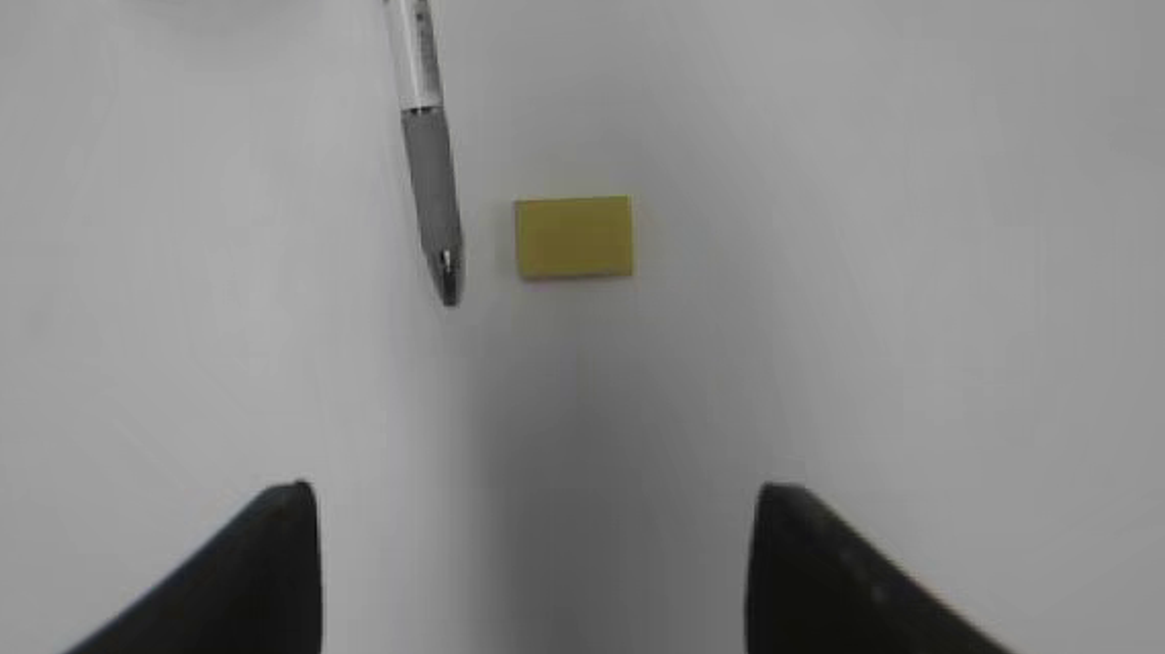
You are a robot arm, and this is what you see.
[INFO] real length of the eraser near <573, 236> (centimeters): 3
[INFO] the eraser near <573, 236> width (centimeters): 2
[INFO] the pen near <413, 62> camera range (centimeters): 27
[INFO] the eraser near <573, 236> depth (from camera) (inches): 11
